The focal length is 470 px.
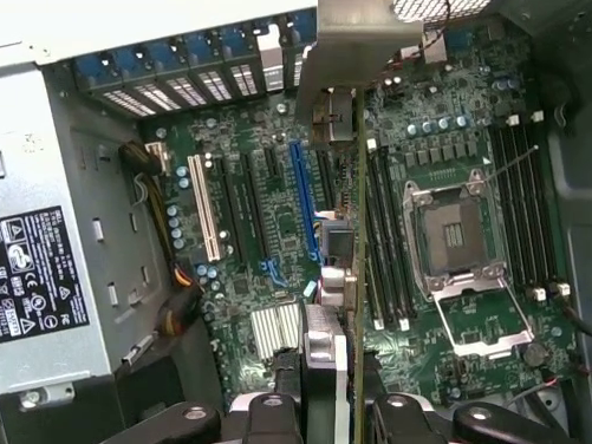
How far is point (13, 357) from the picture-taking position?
243mm

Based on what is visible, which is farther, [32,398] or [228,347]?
[228,347]

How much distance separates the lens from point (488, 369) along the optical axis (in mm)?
395

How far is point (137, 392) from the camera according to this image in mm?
255

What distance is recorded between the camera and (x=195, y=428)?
0.094 meters

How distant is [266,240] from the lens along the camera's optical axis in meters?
0.380

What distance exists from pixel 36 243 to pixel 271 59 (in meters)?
0.172

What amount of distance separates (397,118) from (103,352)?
0.912 feet

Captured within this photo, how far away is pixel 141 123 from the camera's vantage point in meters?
0.380

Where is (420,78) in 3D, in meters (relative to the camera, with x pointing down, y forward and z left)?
(-0.117, 0.381, -0.102)

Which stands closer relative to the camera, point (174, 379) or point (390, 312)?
point (174, 379)

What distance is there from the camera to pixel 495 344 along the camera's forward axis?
344 millimetres

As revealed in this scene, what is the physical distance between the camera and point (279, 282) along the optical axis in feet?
1.241

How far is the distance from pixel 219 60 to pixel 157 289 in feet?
0.574

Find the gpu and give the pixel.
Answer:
[356,233]

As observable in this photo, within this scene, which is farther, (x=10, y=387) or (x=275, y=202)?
(x=275, y=202)

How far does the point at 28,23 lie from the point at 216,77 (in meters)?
0.213

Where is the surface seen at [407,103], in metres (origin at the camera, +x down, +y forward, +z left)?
(-0.098, 0.382, -0.091)

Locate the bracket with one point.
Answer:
(349, 32)
